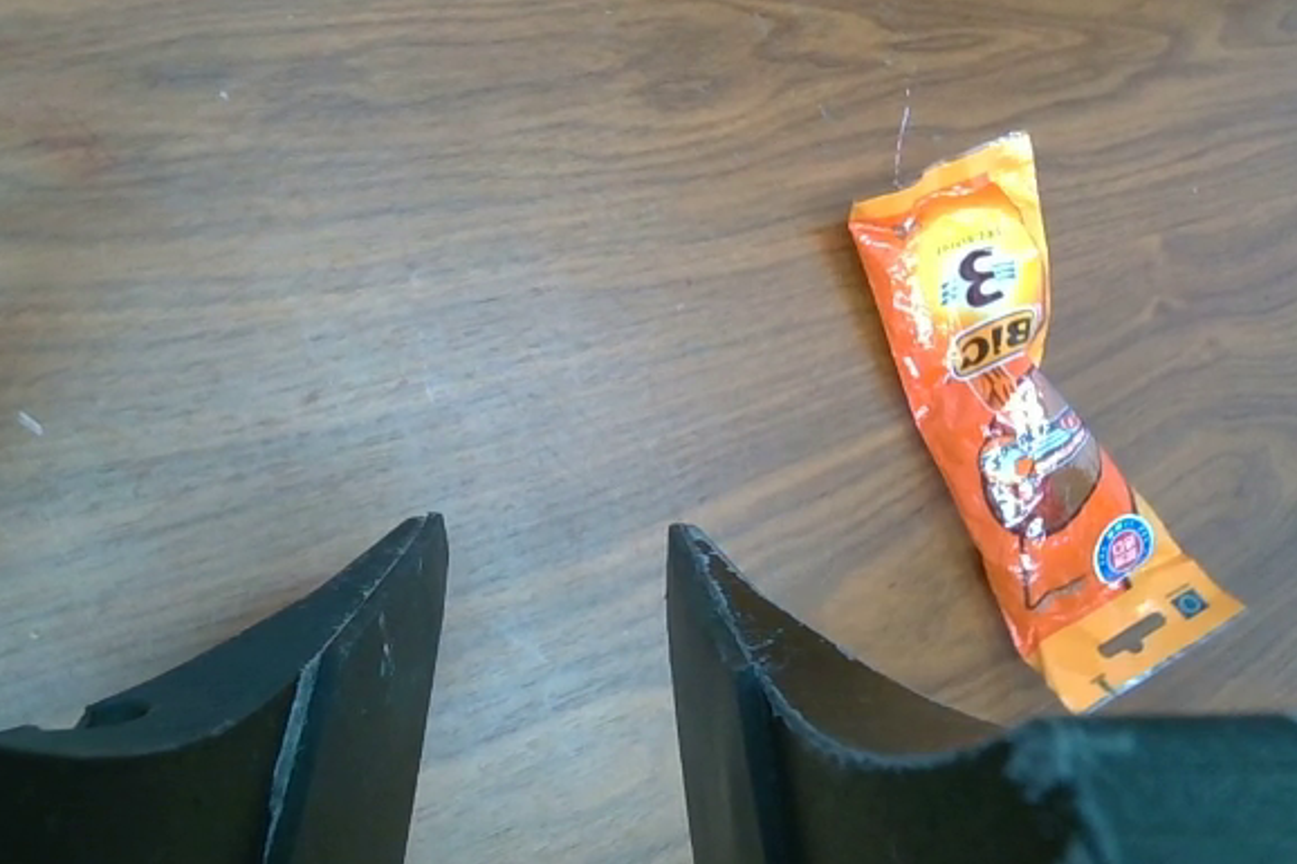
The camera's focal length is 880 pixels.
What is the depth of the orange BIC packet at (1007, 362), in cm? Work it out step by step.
True size ≈ 17.7 cm
Opposite edges: (923, 176), (1149, 672)
Apparent size = √((1149 − 923)² + (672 − 176)²) = 545 px
Distance = focal length × true size ÷ apparent size = 880 × 17.7 ÷ 545 = 28.6 cm
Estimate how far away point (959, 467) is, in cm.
28.5
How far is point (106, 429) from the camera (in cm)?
19.8
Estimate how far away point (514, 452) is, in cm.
23.7
